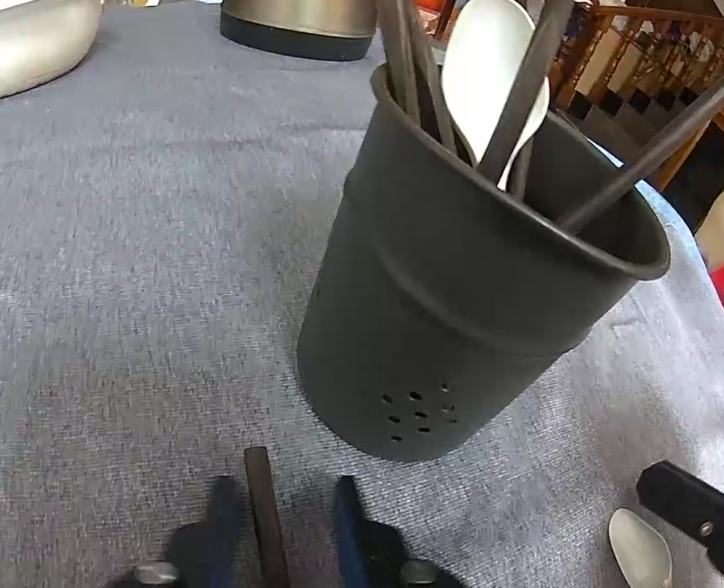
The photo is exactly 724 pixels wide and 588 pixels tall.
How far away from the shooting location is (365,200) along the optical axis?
96 millimetres

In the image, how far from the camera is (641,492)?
0.14 m

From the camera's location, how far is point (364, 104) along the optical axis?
1.036 ft

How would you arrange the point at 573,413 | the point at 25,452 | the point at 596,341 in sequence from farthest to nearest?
the point at 596,341, the point at 573,413, the point at 25,452

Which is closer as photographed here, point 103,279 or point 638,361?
point 103,279

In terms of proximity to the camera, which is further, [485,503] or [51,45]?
[51,45]

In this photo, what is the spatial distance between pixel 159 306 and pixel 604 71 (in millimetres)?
3363

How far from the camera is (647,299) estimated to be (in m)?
0.28

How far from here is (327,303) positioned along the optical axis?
12.1cm

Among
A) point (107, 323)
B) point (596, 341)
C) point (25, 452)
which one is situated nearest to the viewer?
point (25, 452)

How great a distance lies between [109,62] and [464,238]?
1.128 feet

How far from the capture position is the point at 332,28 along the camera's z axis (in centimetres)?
34.3

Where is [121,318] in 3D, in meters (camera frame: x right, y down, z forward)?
(-0.083, 0.006, 0.139)

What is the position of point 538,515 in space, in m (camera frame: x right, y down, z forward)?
(0.069, 0.077, 0.141)

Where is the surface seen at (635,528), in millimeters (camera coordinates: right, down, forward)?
(125, 91, 146)

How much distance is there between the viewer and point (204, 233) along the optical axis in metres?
0.18

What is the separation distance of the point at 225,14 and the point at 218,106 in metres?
0.15

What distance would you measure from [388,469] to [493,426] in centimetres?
4.9

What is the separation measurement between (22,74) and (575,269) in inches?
13.67

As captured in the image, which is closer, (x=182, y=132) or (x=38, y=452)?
(x=38, y=452)

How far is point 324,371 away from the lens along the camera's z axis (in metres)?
0.13

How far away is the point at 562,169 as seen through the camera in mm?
108

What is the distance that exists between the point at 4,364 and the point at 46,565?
7.1cm
